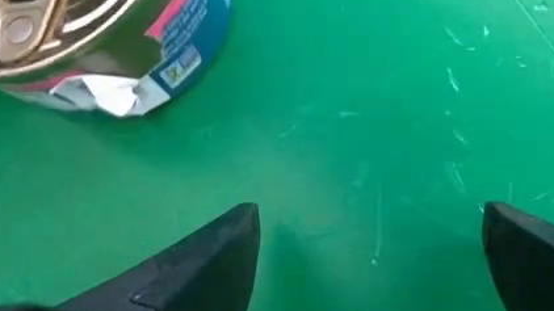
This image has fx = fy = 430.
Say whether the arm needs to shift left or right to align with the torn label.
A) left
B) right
A
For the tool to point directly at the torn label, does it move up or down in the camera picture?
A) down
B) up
B
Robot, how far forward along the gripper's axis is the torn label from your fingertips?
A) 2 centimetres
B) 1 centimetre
A
